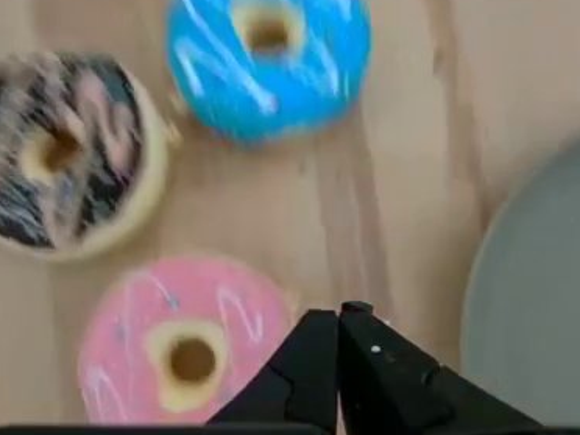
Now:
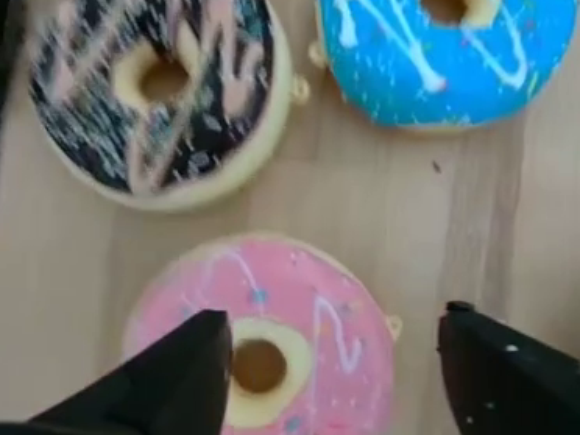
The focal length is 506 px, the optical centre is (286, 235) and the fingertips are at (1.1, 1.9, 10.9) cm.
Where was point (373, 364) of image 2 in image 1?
[275, 329]
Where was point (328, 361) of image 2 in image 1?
[238, 336]
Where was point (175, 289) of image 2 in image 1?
[109, 315]
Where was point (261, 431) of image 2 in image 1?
[199, 407]
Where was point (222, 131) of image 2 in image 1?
[114, 182]
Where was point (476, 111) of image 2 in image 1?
[309, 117]
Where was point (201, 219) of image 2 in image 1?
[119, 253]
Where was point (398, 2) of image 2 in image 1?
[227, 49]
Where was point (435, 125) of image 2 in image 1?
[281, 135]
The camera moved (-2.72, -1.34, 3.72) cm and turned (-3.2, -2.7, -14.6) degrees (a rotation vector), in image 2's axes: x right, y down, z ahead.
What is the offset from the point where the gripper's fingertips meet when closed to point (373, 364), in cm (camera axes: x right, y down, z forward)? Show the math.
Match in image 1: (275, 329)
Lens distortion: small
Without the rotation = (275, 329) rotated by (3.2, 2.7, 14.6) degrees = (279, 298)
Shift in x = 279 - 373 = -94 px
Pixels from centre = 279 - 286 = -7 px
Depth = (focal length * move right - pixels from centre * move ahead) / shift = (506 * (-2.72) - (-7) * 3.72) / (-94) = (-1376.32 - (-26.04)) / (-94) = -1350.28 / (-94) = 14.4 cm
Right of the camera = (x - centre x) * depth / focal length = (373 - 286) * 14.4 / 506 = 2.5 cm
Down from the camera = (y - centre y) * depth / focal length = (364 - 235) * 14.4 / 506 = 3.7 cm
Offset = (right, down, depth) - fingertips = (2.5, 3.7, 14.4) - (1.1, 1.9, 10.9) = (1.4, 1.8, 3.5) cm
Between the fingers? no
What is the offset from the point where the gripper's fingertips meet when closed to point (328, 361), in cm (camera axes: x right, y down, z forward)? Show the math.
Match in image 1: (238, 336)
Lens distortion: small
Without the rotation = (238, 336) rotated by (3.2, 2.7, 14.6) degrees = (242, 295)
Shift in x = 242 - 328 = -86 px
Pixels from centre = 242 - 286 = -44 px
Depth = (focal length * move right - pixels from centre * move ahead) / shift = (506 * (-2.72) - (-44) * 3.72) / (-86) = (-1376.32 - (-163.68)) / (-86) = -1212.64 / (-86) = 14.1 cm
Right of the camera = (x - centre x) * depth / focal length = (328 - 286) * 14.1 / 506 = 1.2 cm
Down from the camera = (y - centre y) * depth / focal length = (361 - 235) * 14.1 / 506 = 3.5 cm
Offset = (right, down, depth) - fingertips = (1.2, 3.5, 14.1) - (1.1, 1.9, 10.9) = (0.1, 1.6, 3.2) cm
Between the fingers? no
